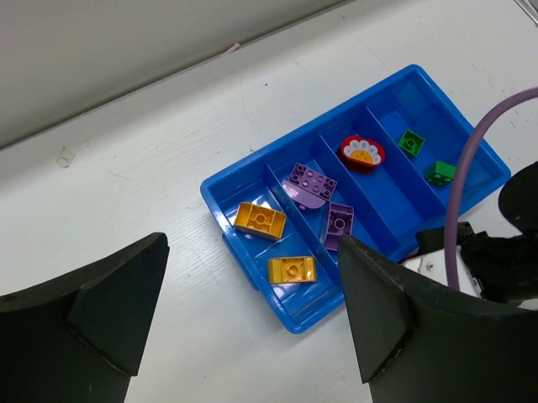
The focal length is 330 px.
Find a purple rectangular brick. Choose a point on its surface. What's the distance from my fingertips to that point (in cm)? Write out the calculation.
Where the fingertips would meet: at (250, 241), depth ≈ 14.9 cm
Purple rectangular brick: at (314, 182), depth ≈ 45.4 cm
Ahead = object depth − fingertip depth = 45.4 − 14.9 = 30.5 cm
Right of the fingertips ≈ 7.7 cm
Down from the fingertips ≈ -4.7 cm
Straight-line distance = √(ahead² + right² + down²) = √(30.5² + 7.7² + (-4.7)²) = 31.8 cm
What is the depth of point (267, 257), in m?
0.441
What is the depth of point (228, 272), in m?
0.437
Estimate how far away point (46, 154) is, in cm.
46.5
